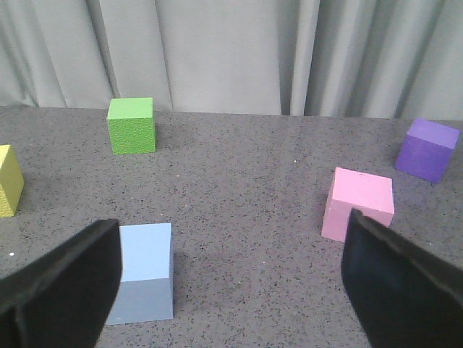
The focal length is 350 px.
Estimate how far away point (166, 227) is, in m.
0.331
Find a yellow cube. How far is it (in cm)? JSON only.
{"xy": [9, 179], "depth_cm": 41.2}
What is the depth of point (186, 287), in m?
0.351
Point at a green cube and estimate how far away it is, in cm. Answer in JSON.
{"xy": [132, 125], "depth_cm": 49.8}
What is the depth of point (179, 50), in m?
0.590
